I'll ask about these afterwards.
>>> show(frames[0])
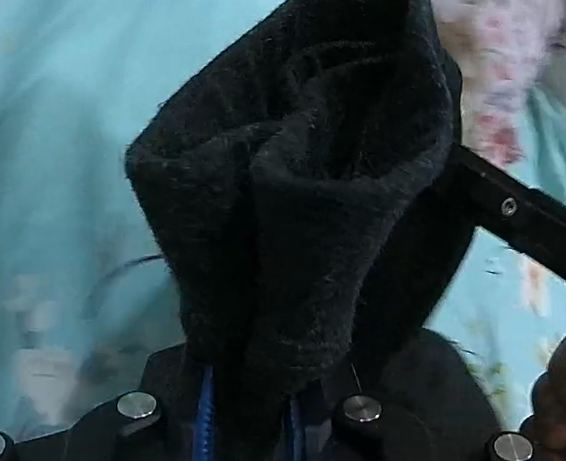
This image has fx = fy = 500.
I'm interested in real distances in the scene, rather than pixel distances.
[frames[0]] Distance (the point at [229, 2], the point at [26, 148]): 15.5 cm
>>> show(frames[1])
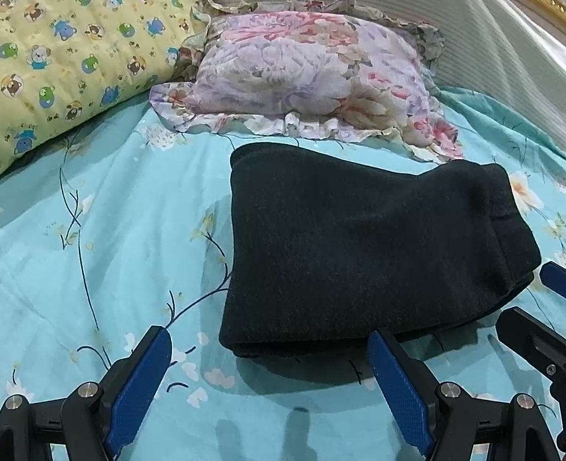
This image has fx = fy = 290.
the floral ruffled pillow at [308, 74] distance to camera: 36.5 cm
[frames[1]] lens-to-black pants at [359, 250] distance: 15.4 cm
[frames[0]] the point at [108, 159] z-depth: 17.6 cm
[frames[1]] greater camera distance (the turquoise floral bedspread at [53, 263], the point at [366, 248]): the turquoise floral bedspread at [53, 263]
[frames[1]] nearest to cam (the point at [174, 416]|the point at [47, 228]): the point at [174, 416]
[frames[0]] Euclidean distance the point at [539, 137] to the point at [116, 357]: 57.9 cm
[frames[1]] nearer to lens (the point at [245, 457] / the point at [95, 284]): the point at [245, 457]
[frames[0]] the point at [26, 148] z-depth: 14.8 cm
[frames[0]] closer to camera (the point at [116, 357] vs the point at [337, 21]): the point at [337, 21]
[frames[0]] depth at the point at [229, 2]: 25.3 cm
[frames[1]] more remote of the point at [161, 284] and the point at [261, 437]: the point at [161, 284]
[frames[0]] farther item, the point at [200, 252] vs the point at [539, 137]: the point at [539, 137]
